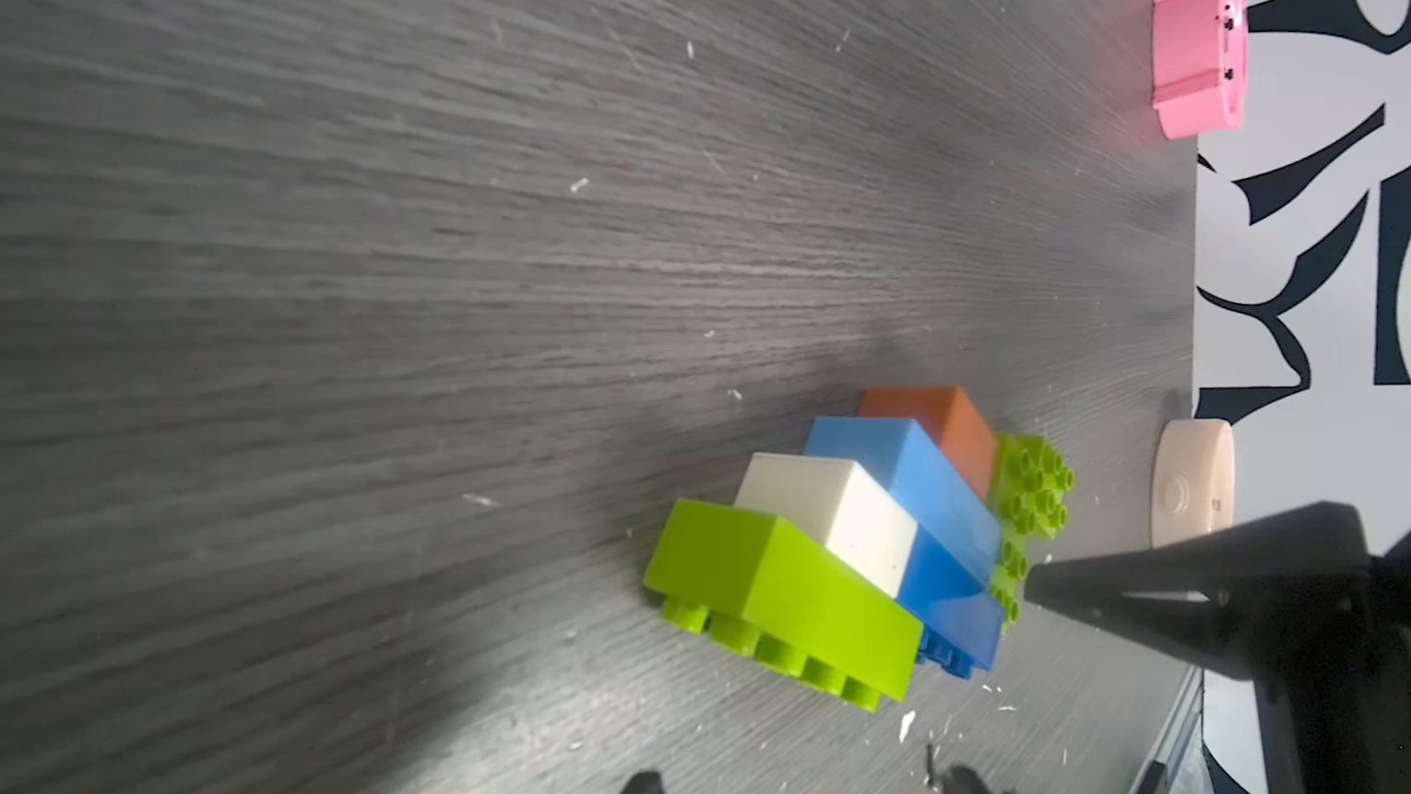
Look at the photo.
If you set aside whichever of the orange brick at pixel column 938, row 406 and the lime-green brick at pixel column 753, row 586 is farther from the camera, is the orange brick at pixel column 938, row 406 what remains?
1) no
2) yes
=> 1
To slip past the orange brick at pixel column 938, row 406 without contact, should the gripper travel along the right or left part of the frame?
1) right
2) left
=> 2
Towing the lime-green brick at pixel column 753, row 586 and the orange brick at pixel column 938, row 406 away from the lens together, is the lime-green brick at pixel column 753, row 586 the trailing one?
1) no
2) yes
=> 2
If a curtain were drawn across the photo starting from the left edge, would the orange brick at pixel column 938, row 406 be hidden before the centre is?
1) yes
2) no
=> 2
